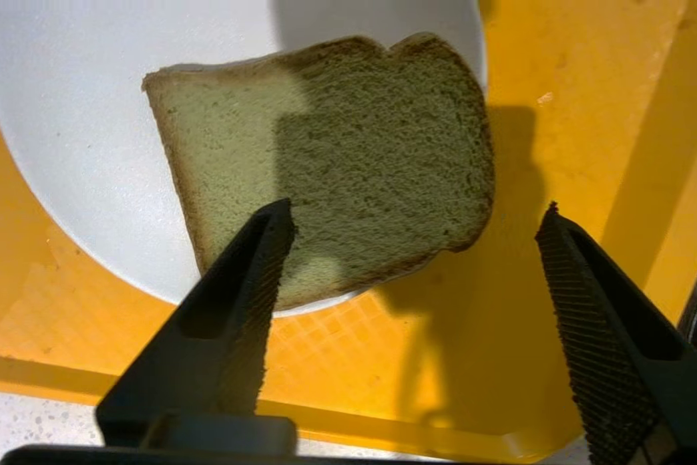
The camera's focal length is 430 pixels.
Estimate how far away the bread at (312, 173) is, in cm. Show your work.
Real size ~ 12.4 cm
Edge pixels: (179, 196), (490, 143)
Apparent size = sqrt((490 - 179)**2 + (196 - 143)**2) = 315 px
Depth = focal length * real size / apparent size = 430 * 12.4 / 315 = 16.9 cm
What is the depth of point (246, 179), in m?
0.166
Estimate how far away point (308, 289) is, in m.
0.179
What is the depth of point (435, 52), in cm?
15.8
